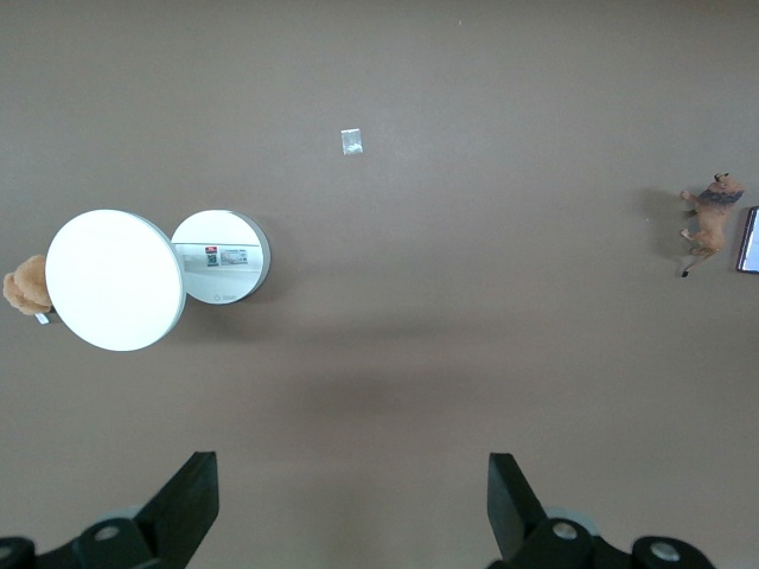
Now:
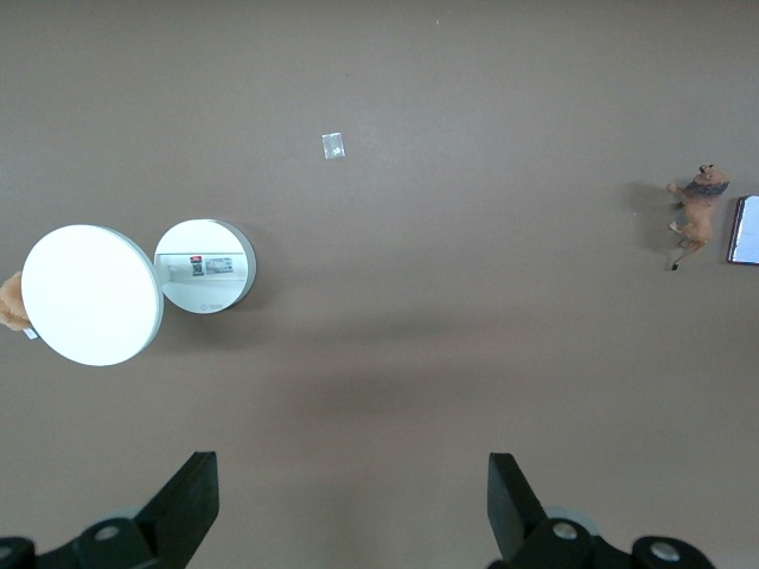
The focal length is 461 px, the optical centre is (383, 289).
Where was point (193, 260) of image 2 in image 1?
[208, 250]
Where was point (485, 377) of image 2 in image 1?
[494, 377]
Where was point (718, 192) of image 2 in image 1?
[732, 201]
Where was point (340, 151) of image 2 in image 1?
[359, 147]
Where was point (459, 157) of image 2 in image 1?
[476, 157]
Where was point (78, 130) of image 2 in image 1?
[98, 117]
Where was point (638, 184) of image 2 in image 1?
[652, 190]
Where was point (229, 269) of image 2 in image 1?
[244, 261]
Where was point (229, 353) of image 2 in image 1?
[240, 345]
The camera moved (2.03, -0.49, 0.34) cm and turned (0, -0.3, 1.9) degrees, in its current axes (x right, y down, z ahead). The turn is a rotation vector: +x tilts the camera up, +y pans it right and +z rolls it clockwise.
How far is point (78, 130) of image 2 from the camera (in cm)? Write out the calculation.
Match in image 1: (98, 117)
Lens distortion: small
Corrected for the turn = (98, 117) rotated by (0, 0.3, -1.9) degrees = (96, 127)
Disparity in x = 96 − 78 = 18 px
Pixels from centre = 96 − 383 = -287 px
Depth = (focal length × move right − pixels from centre × move ahead) / disparity = (461 × 2.03 − (-287) × 0.34) / 18 = (935.83 − (-97.58)) / 18 = 1033.41 / 18 = 57.4 cm
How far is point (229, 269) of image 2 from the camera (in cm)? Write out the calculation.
Match in image 1: (244, 261)
Lens distortion: small
Corrected for the turn = (244, 261) rotated by (0, 0.3, -1.9) degrees = (246, 266)
Disparity in x = 246 − 229 = 17 px
Pixels from centre = 246 − 383 = -137 px
Depth = (focal length × move right − pixels from centre × move ahead) / disparity = (461 × 2.03 − (-137) × 0.34) / 17 = (935.83 − (-46.58)) / 17 = 982.41 / 17 = 57.8 cm
